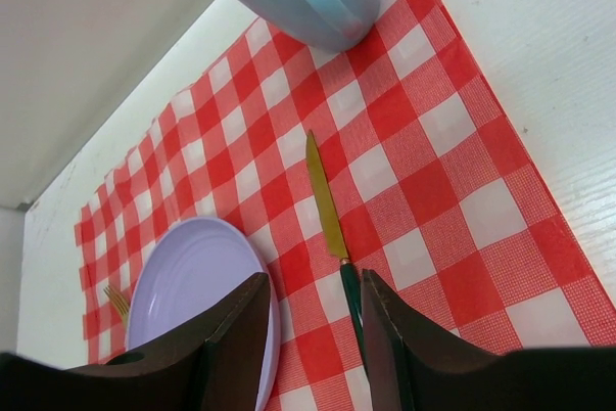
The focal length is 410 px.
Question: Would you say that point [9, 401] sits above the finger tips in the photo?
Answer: No.

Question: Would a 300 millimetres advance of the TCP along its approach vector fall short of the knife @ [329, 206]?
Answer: No.

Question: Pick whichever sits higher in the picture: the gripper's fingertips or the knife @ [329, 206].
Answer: The knife @ [329, 206].

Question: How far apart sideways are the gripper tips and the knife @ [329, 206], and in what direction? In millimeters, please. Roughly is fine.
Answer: 6 millimetres to the right.

